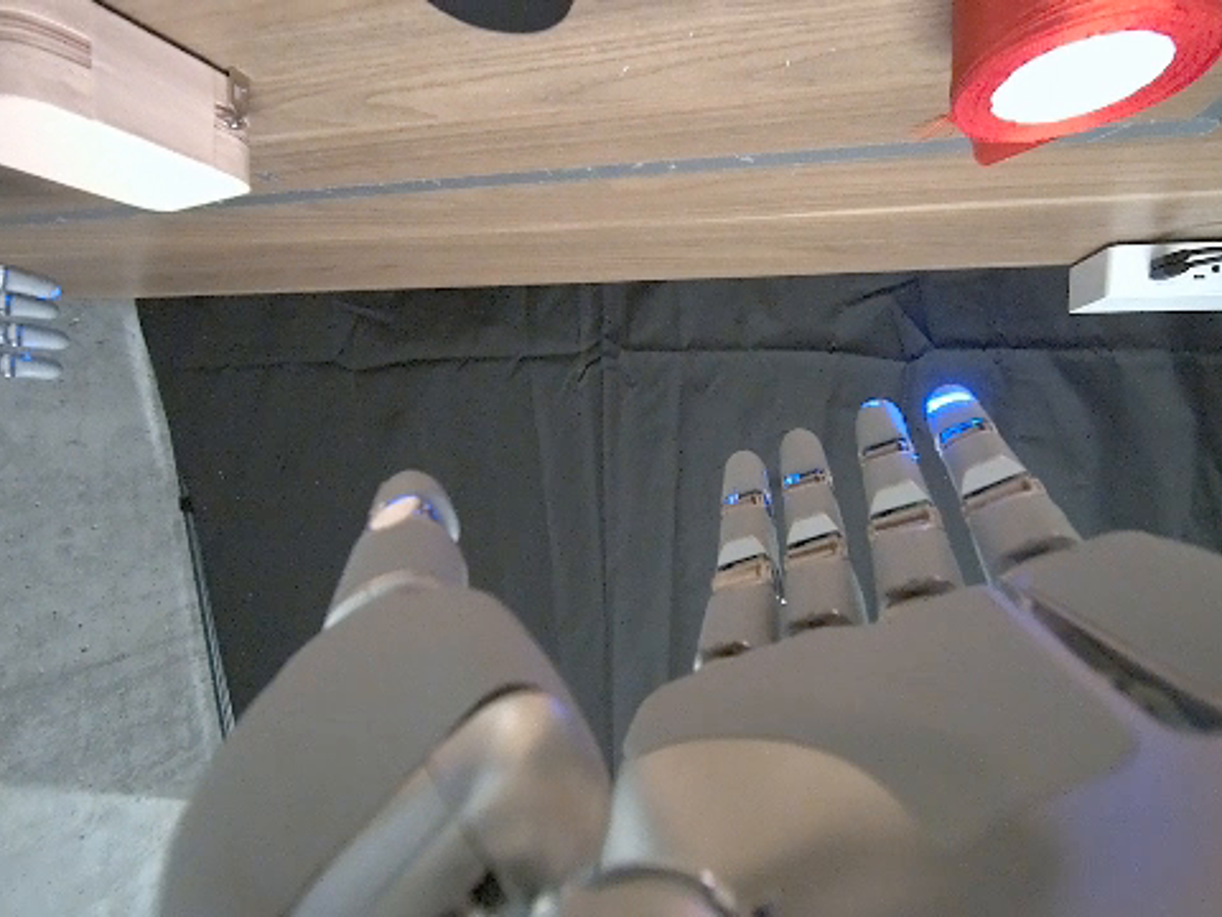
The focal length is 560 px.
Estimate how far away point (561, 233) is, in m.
0.533
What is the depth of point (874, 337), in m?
0.746
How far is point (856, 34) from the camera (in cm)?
27.4
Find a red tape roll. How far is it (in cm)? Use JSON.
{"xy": [1014, 42], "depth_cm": 21.2}
